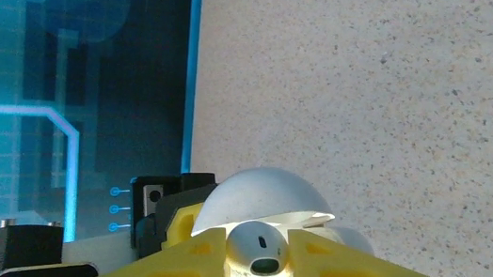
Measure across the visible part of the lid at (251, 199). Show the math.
Actual size ≈ 3.4 cm
Edge pixels: (205, 203), (320, 194)
Size in the image = sqrt((320 - 205)^2 + (203 - 194)^2) = 115 px
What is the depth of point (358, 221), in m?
0.34
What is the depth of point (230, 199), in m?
0.10
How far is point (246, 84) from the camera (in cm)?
53.7
